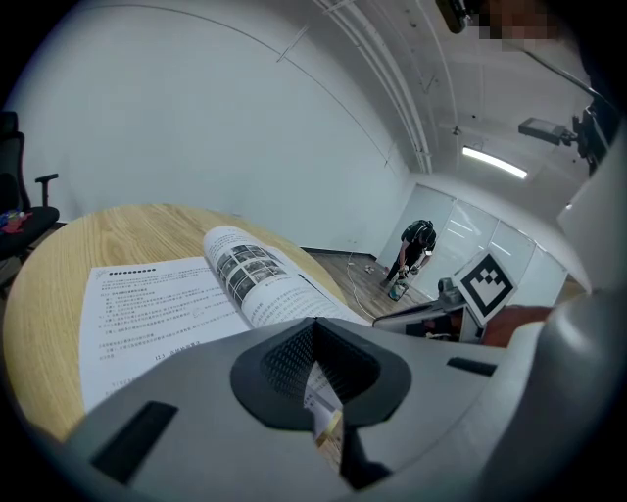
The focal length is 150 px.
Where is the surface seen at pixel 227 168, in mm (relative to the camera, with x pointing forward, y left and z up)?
(1187, 813, 766)

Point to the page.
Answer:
(166, 293)

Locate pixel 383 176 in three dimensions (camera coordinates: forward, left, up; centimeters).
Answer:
(269.8, -142.5, 147.6)

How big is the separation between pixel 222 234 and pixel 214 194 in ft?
4.622

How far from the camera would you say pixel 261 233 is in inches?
17.05

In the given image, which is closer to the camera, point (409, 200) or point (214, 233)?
point (214, 233)

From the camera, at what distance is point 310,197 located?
6.337 feet

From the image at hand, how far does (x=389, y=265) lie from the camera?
12.373ft

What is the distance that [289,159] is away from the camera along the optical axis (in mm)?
1499

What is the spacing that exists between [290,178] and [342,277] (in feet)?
4.989

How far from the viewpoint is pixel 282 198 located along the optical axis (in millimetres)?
1707

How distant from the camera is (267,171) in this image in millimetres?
1436

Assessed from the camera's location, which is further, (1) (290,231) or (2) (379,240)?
(2) (379,240)

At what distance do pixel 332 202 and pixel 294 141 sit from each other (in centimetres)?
105.3

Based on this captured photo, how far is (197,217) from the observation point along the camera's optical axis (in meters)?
0.344

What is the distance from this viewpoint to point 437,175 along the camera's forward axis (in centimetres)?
288.9

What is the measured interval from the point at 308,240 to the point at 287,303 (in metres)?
2.190
